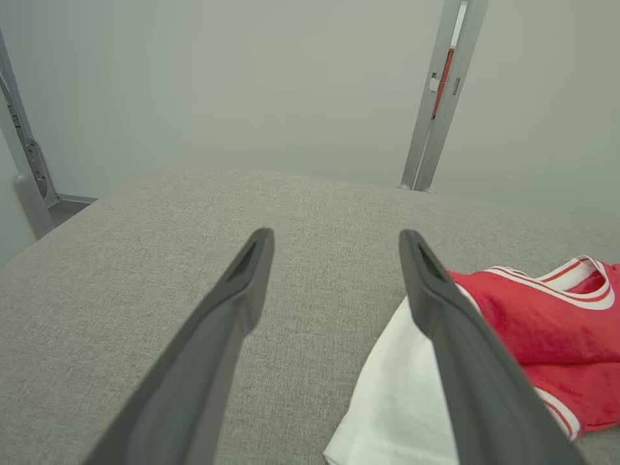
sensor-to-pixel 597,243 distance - 368 mm
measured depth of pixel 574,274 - 298 mm
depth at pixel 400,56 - 636 mm
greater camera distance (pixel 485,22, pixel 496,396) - Pixel 485,22
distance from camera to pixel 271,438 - 183 mm
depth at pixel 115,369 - 210 mm
